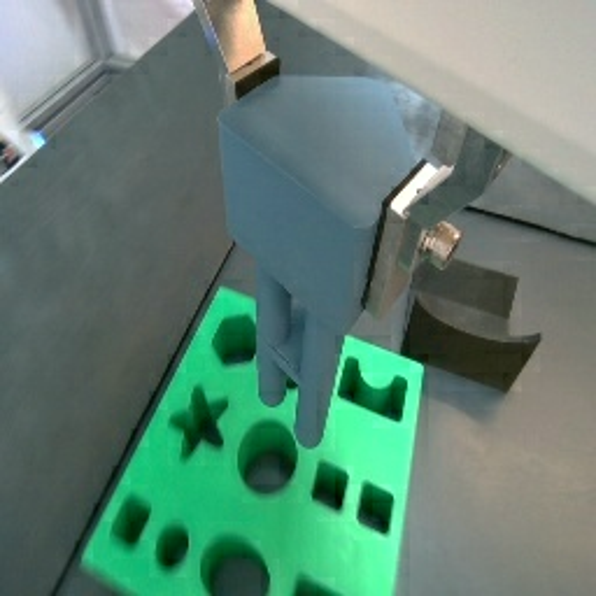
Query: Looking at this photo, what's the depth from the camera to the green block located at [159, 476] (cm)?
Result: That's 31.3 centimeters.
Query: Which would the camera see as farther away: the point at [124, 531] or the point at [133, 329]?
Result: The more distant is the point at [133, 329].
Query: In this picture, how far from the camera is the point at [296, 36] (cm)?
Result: About 59.7 centimeters from the camera.
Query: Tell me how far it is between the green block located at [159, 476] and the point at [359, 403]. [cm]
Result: Straight line: 20.1 centimeters.
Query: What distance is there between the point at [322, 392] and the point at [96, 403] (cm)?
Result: Approximately 27.0 centimeters.
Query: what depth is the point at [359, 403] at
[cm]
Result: Roughly 38.3 centimeters.
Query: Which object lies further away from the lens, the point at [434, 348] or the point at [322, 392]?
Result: The point at [434, 348] is deeper.
